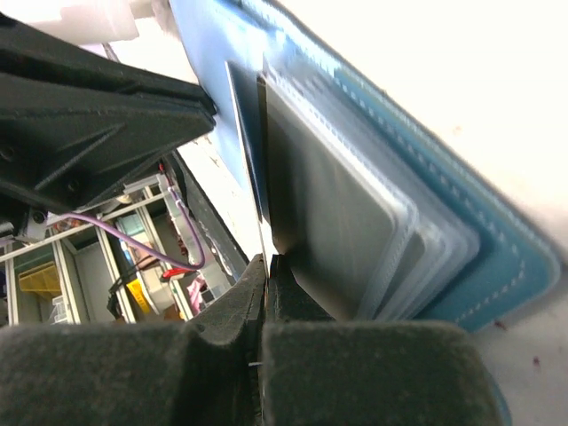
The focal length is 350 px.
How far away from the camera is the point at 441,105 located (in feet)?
0.20

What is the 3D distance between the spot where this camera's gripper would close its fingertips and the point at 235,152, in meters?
0.06

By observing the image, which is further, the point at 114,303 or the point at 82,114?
the point at 114,303

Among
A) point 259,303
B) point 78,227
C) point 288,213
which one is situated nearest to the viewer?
point 259,303

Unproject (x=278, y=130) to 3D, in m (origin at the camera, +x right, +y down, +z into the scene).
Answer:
(-0.003, -0.025, 0.103)

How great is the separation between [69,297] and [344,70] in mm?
2747

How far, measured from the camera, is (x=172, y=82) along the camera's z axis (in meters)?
0.15

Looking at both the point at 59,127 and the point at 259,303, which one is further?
the point at 59,127

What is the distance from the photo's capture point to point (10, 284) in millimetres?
2389

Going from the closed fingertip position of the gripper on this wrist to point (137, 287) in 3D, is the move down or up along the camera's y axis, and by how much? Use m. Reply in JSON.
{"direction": "down", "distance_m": 0.465}

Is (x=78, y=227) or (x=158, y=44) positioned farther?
(x=78, y=227)

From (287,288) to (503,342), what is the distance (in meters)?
0.05

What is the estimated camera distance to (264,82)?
0.341 ft

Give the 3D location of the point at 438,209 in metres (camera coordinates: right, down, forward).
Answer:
(0.029, -0.001, 0.067)

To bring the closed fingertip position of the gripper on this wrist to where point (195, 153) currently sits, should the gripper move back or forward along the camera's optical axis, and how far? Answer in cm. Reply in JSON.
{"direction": "forward", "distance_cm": 14.1}

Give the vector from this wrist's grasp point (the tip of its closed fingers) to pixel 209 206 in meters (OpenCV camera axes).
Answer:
(-0.076, -0.029, 0.217)

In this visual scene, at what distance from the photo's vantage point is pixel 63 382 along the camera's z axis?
1.19 inches

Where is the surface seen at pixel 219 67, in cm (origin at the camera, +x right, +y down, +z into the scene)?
(-2.6, -5.7, 13.4)

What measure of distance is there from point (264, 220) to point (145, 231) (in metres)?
2.82

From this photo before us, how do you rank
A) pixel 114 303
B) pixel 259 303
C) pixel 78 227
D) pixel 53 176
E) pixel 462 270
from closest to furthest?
pixel 462 270 → pixel 259 303 → pixel 53 176 → pixel 114 303 → pixel 78 227

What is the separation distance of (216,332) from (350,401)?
0.150ft

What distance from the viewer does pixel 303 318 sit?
80mm

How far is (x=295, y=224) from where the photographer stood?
12.0 centimetres

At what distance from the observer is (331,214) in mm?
96

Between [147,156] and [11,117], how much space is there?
0.05m

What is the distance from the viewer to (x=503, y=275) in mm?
64

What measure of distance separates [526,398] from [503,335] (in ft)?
0.05
